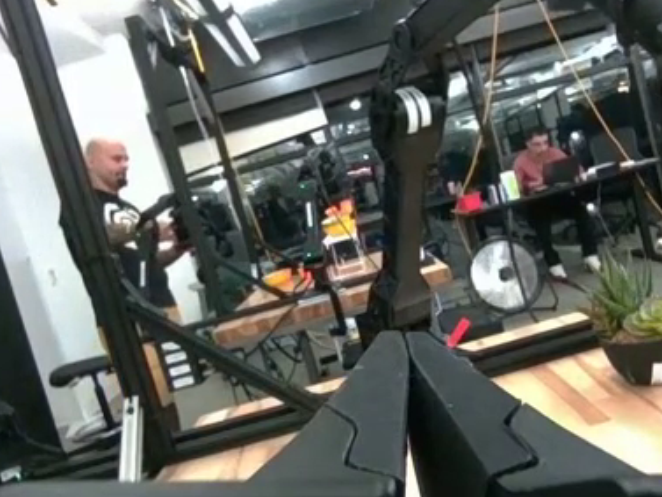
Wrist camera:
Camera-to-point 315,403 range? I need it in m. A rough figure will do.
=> 0.8 m.
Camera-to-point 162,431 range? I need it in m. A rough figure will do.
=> 0.8 m.
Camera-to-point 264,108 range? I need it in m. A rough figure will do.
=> 3.8 m.
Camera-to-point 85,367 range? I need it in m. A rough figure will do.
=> 3.5 m.
